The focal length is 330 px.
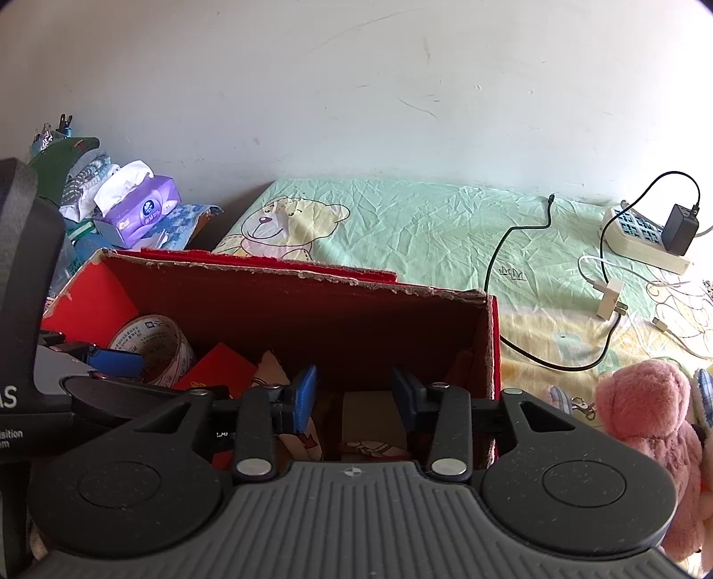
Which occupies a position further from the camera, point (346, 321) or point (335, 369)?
point (335, 369)

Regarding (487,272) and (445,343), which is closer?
(445,343)

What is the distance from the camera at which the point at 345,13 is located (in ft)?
1.195

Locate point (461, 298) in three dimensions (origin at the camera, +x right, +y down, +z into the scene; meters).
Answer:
(0.053, 0.004, 0.160)

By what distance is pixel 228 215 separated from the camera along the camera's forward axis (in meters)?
0.665

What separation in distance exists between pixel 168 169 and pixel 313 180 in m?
0.345

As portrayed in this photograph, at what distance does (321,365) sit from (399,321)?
0.080m

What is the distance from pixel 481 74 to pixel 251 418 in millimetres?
520

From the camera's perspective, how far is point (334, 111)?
0.483 metres

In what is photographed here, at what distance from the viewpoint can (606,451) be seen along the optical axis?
50mm

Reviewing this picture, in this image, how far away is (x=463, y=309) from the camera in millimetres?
165

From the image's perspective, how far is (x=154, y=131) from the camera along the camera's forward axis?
54.9 cm

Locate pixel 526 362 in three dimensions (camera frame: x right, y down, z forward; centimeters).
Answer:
(15.6, 6.6, 26.9)

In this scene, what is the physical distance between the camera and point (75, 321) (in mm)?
195

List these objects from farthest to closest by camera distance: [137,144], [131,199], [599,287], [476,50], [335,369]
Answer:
[137,144], [131,199], [476,50], [599,287], [335,369]

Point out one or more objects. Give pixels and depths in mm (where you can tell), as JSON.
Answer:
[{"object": "pink plush toy", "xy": [651, 423]}, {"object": "power strip", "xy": [641, 240]}, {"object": "green bear-print sheet", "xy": [401, 222], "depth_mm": 448}, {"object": "black cable", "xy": [496, 251]}, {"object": "black charger", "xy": [679, 227]}]

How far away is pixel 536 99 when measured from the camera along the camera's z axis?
1.293 feet

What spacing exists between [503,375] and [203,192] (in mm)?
651
